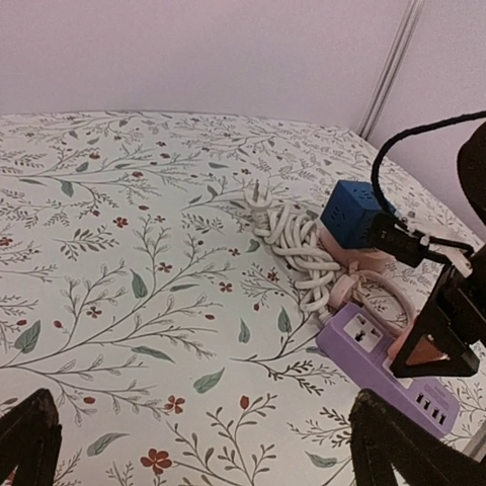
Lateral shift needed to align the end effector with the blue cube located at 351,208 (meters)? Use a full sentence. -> The TCP must translate sideways to align with the blue cube located at 351,208, by 0.162 meters to the right.
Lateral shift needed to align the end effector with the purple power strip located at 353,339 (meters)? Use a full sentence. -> The TCP must translate sideways to align with the purple power strip located at 353,339, by 0.132 meters to the right.
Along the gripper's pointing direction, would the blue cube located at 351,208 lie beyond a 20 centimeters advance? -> Yep
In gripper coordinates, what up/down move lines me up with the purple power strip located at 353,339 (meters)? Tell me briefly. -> Move the gripper 0.111 meters down.
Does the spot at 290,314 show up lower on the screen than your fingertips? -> Nope.
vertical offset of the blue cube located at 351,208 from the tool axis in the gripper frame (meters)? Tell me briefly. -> Move the gripper 0.033 meters down.
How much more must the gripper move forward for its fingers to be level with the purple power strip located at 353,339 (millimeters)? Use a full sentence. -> In the gripper's forward direction, the gap from the tips to the purple power strip located at 353,339 measures 152 millimeters.
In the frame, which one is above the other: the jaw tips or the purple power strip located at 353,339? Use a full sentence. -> In the frame, the purple power strip located at 353,339 is above the jaw tips.
